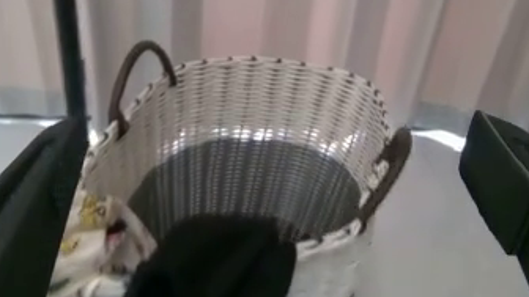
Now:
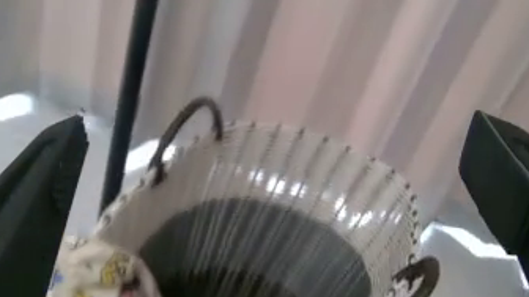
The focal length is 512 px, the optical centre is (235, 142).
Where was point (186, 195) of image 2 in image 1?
[157, 146]
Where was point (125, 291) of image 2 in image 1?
[111, 233]
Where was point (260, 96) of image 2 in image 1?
[210, 50]
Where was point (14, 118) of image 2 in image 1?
out of view
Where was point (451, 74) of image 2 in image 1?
out of view
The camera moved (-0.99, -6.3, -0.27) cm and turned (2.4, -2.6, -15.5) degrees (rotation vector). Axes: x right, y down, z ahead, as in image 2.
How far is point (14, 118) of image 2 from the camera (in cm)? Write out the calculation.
Match in image 1: out of view, so can't triangulate
Estimated depth: about 130.0 cm
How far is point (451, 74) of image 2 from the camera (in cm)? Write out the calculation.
Match in image 1: out of view, so can't triangulate
Estimated depth: about 116.9 cm
